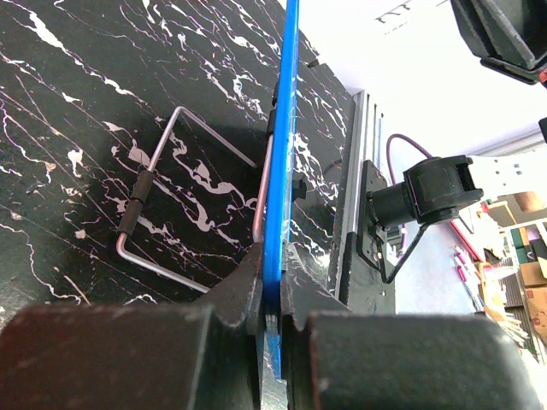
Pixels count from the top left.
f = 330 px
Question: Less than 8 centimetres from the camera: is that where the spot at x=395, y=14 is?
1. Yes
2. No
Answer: 2.

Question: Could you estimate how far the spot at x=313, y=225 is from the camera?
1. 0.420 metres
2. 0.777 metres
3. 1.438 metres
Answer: 1.

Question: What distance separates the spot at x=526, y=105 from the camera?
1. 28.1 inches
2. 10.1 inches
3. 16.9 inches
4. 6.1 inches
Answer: 1.

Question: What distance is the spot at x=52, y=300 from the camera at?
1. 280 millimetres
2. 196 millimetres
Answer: 2.

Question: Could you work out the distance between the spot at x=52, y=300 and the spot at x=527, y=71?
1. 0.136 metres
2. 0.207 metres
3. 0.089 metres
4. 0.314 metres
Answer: 4.

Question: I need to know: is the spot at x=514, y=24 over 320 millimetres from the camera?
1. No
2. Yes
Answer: 1.

